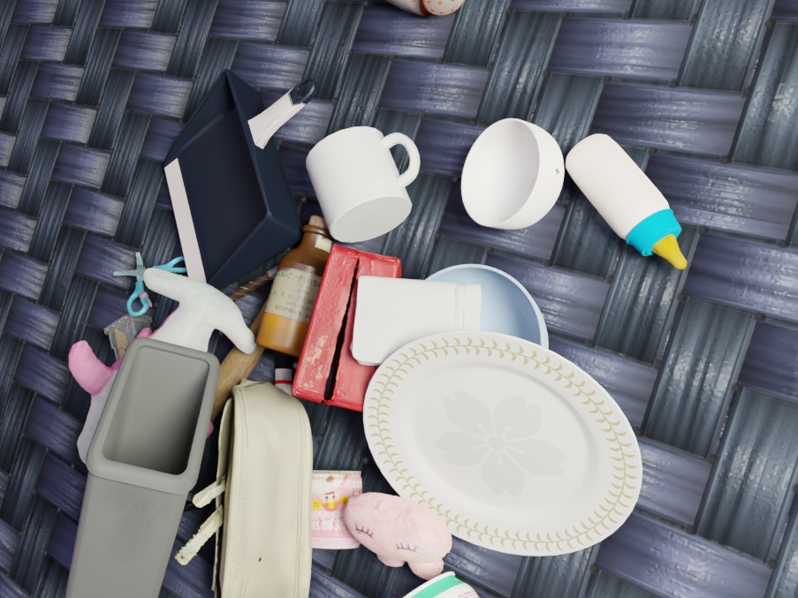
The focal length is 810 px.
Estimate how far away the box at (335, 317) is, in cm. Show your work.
Opposite edges: (367, 252), (325, 404)
True size ≈ 15.9 cm
Apparent size = √((367 − 325)² + (404 − 252)²) = 158 px
Distance = focal length × true size ÷ apparent size = 810 × 15.9 ÷ 158 = 81.5 cm
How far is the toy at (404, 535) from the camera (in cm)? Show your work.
Opposite edges: (344, 511), (450, 551)
True size ≈ 10.9 cm
Apparent size = √((450 − 344)² + (551 − 511)²) = 113 px
Distance = focal length × true size ÷ apparent size = 810 × 10.9 ÷ 113 = 78.1 cm
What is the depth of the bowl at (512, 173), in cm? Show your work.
Opposite edges: (512, 118), (512, 230)
True size ≈ 10.8 cm
Apparent size = 230 − 118 = 112 px
Distance = focal length × true size ÷ apparent size = 810 × 10.8 ÷ 112 = 78.1 cm
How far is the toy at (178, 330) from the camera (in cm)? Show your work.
Opposite edges: (76, 447), (251, 330)
True size ≈ 24.8 cm
Apparent size = √((251 − 76)² + (447 − 330)²) = 211 px
Distance = focal length × true size ÷ apparent size = 810 × 24.8 ÷ 211 = 95.2 cm
